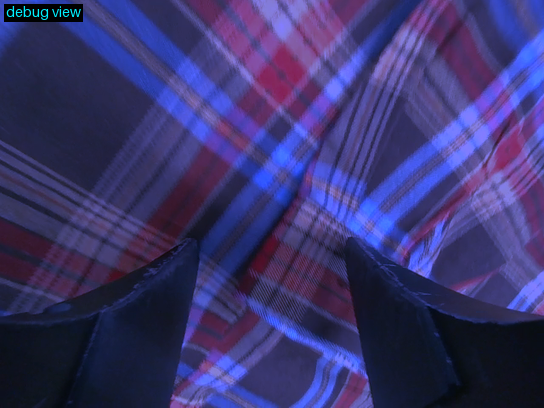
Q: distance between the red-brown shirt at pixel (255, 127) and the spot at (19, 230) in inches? About 3.7 in, straight-line.
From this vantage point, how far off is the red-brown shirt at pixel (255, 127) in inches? 5.4 in.
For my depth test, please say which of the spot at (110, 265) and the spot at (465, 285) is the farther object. The spot at (465, 285), I'd say.
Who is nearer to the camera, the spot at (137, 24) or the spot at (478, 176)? The spot at (137, 24) is closer.
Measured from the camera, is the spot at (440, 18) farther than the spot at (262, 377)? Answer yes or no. No.
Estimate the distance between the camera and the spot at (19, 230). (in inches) 4.6 in, roughly.
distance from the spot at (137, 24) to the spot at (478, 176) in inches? 6.6 in
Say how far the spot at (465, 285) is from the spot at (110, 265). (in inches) It comes to 7.5 in.
